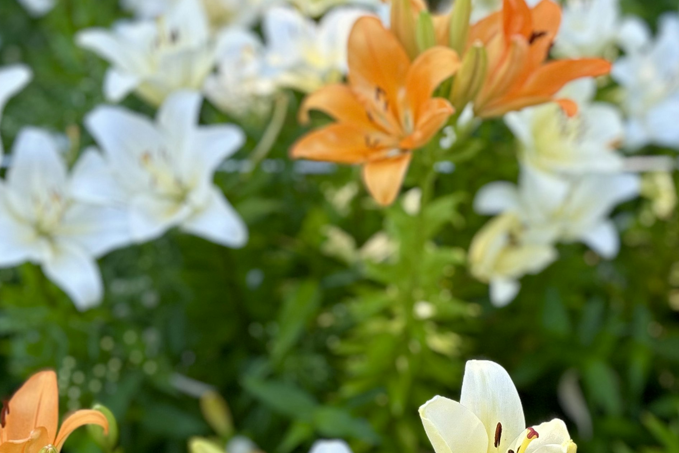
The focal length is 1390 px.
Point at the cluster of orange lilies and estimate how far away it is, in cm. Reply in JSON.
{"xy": [421, 67], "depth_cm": 90.1}
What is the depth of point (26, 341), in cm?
123.7
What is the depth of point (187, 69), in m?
1.23
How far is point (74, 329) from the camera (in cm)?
122.2
